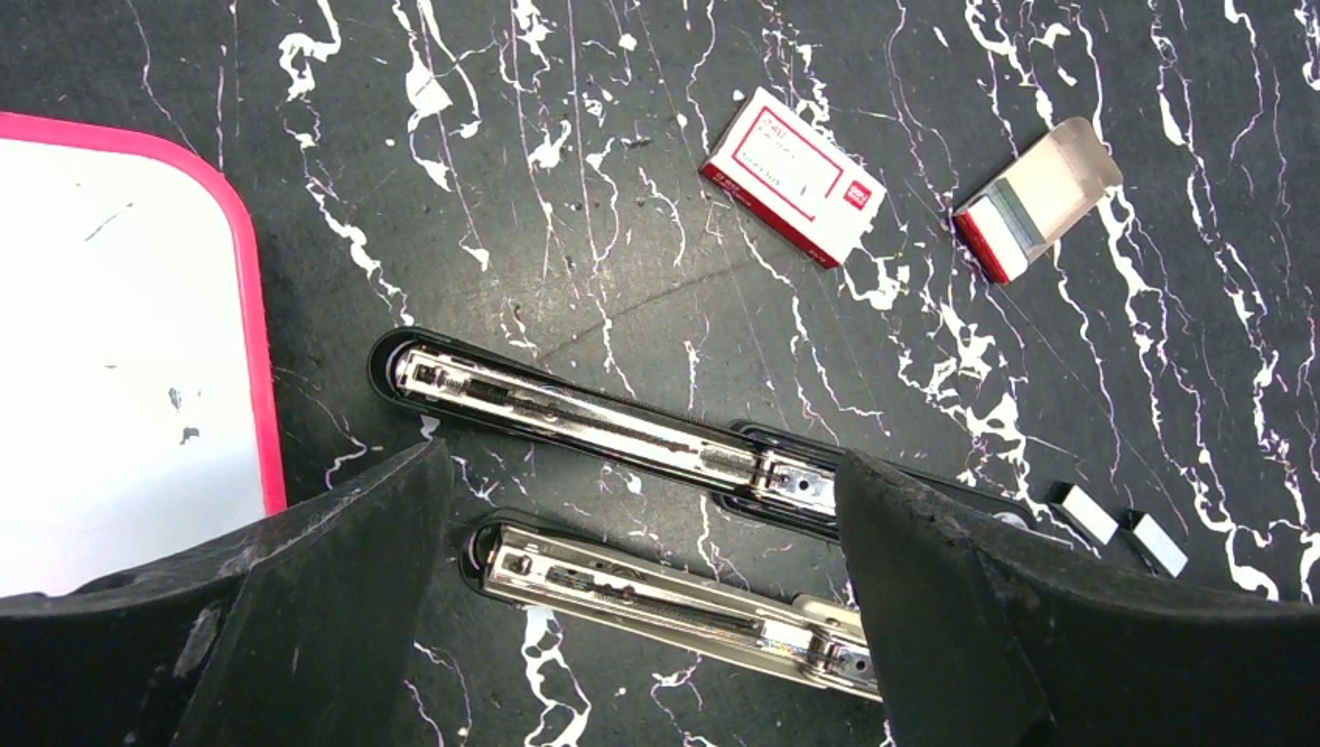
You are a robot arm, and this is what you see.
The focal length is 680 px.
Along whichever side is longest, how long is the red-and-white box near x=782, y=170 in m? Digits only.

0.070

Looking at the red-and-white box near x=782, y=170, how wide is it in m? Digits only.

0.042

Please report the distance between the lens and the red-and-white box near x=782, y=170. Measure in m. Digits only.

0.266

